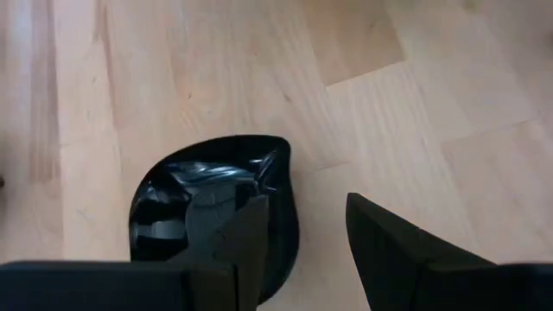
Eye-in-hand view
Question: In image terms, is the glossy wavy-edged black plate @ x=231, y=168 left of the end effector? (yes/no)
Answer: yes

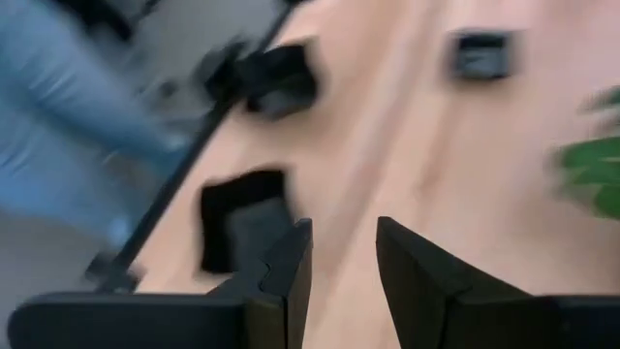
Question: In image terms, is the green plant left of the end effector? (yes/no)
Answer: no

